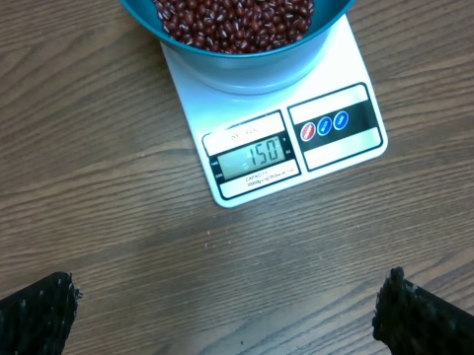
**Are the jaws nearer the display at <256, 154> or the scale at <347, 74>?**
The display.

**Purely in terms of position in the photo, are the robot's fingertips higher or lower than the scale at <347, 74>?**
Lower.

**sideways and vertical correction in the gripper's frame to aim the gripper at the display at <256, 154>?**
Right 2.0 cm and down 2.5 cm.

